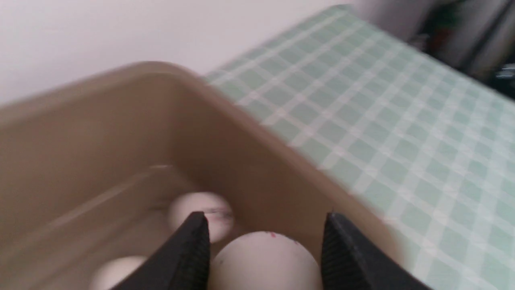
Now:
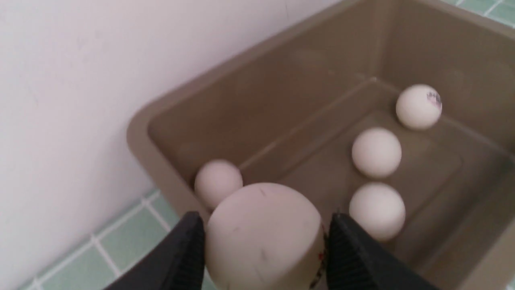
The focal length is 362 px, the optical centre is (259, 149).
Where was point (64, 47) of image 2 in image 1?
out of view
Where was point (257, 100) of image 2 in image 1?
out of view
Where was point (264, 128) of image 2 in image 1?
out of view
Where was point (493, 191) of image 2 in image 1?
out of view
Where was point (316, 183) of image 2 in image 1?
out of view
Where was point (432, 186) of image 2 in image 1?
out of view
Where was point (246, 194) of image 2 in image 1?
moved
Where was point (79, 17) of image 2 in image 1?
out of view
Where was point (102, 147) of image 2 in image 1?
out of view
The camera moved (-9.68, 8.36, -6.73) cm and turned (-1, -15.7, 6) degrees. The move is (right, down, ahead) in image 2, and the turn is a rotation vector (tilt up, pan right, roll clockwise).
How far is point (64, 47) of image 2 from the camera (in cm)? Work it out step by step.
Same point in image 1: out of view, so can't triangulate
Depth ≈ 21.4 cm
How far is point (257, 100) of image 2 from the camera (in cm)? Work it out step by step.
Same point in image 1: out of view, so can't triangulate
Depth ≈ 31.3 cm
